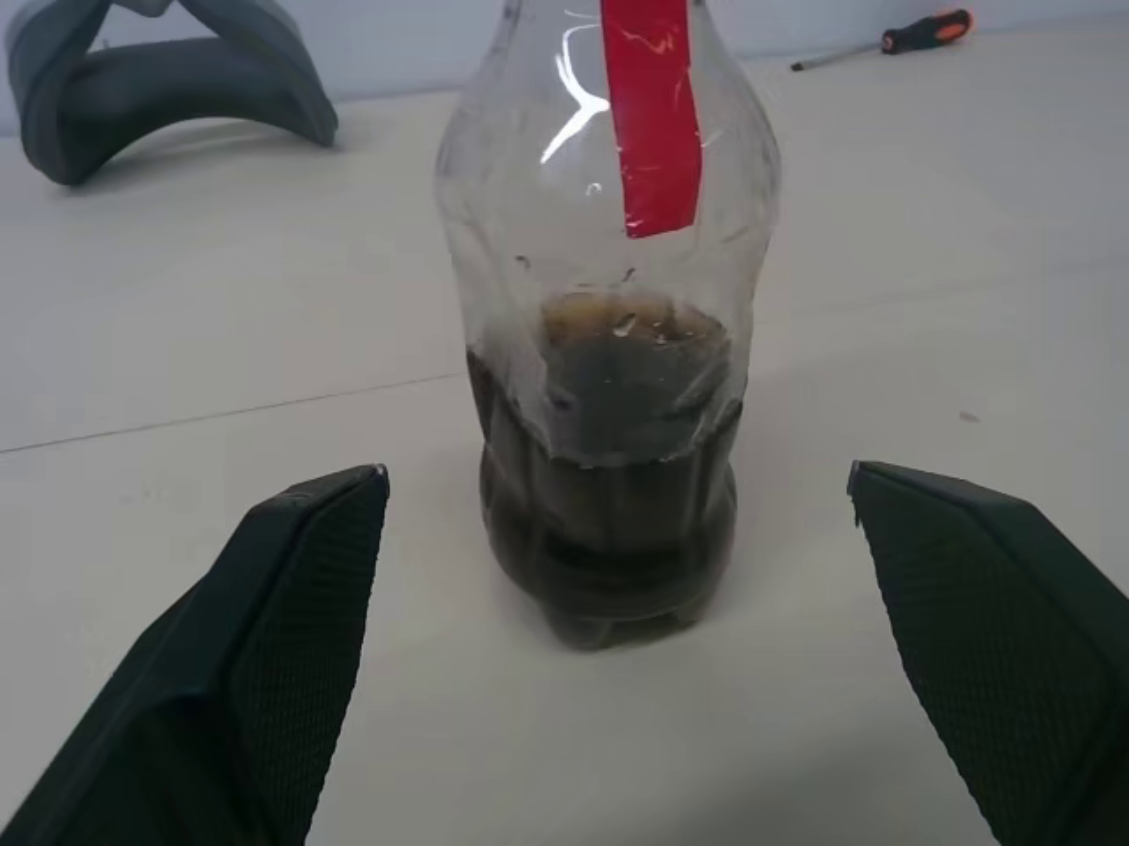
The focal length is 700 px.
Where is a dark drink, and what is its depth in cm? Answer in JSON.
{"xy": [609, 494], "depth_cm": 13.5}
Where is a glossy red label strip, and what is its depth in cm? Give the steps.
Pixel: (644, 30)
Edge pixels: (614, 119), (695, 112)
Span in pixels = sqrt((695 - 614)**2 + (119 - 112)**2) = 81 px
True span ~ 1.1 cm
Depth = focal length * true span / span in pixels = 700 * 1.1 / 81 = 9.5 cm
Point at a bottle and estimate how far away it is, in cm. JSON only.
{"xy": [664, 171], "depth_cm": 9.8}
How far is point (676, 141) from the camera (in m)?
0.10
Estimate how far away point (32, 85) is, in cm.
39.5
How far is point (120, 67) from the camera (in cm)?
40.4
